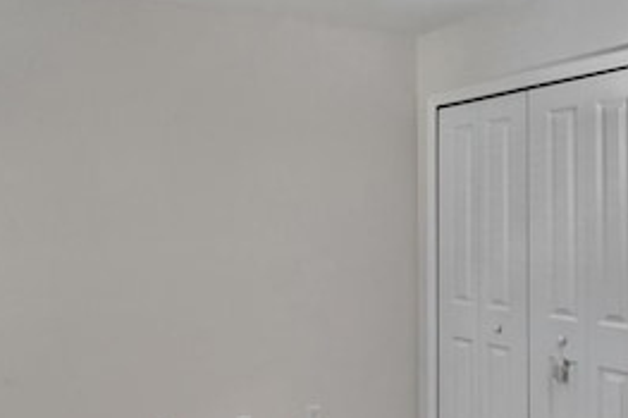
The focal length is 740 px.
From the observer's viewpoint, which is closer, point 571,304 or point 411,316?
point 571,304

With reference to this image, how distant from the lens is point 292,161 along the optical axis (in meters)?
3.70

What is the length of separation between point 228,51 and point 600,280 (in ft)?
6.31

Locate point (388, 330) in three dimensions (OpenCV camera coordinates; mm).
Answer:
(383, 651, 3975)

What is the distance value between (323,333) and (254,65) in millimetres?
1378

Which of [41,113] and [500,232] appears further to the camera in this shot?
[500,232]

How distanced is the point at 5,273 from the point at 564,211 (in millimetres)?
2364

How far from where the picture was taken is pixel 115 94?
322cm

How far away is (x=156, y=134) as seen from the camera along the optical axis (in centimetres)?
332

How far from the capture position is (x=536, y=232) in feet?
11.2

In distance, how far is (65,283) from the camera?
309cm

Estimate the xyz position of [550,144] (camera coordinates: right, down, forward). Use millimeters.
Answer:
(1019, -277, 3347)

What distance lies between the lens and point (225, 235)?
351 cm

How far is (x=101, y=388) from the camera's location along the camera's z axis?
3154 mm

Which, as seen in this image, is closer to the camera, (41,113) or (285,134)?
(41,113)

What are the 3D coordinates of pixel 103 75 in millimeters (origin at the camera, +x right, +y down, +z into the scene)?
(-922, -581, 3194)

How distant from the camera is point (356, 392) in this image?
3870 millimetres

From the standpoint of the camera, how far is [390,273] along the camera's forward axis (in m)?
3.99

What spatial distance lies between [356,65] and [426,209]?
0.84 metres

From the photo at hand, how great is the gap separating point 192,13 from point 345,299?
1.61 metres

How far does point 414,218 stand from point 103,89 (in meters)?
1.79
